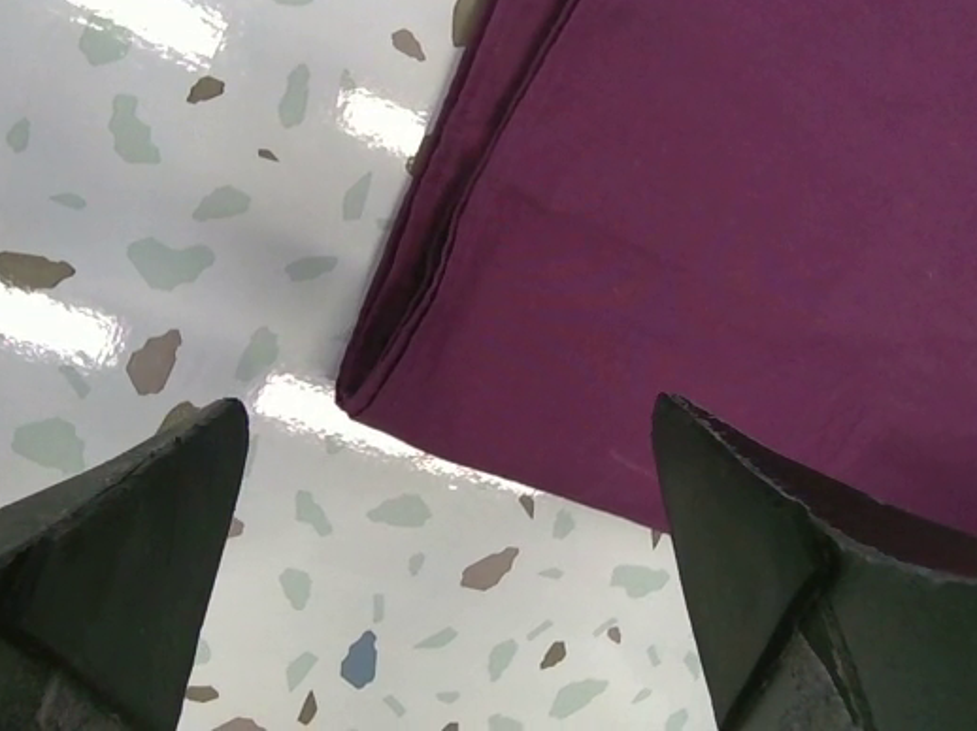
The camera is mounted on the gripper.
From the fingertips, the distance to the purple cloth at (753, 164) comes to 15.9 cm.
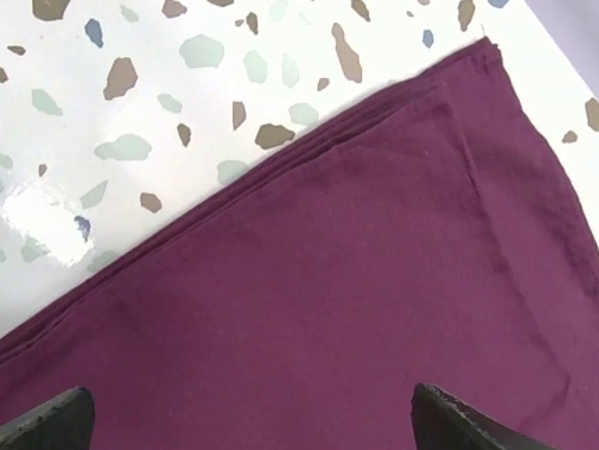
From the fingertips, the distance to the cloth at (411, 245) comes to 17.2 cm.
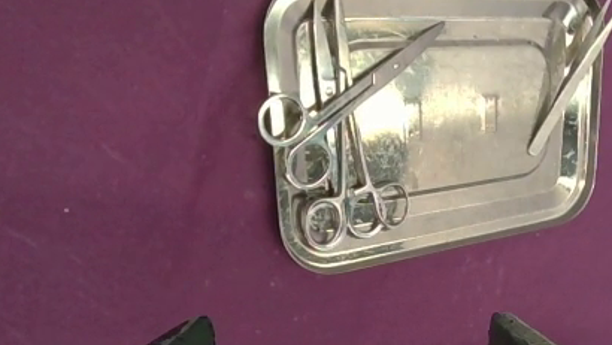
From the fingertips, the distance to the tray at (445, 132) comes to 24.2 cm.
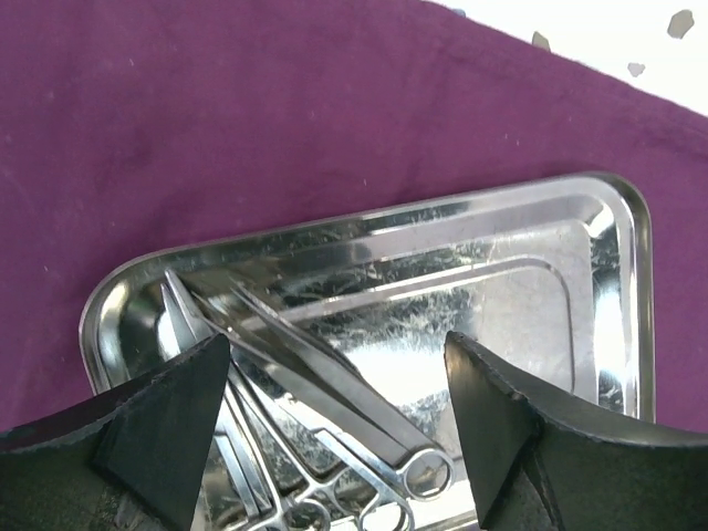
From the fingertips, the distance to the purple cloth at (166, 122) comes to 10.3 cm.
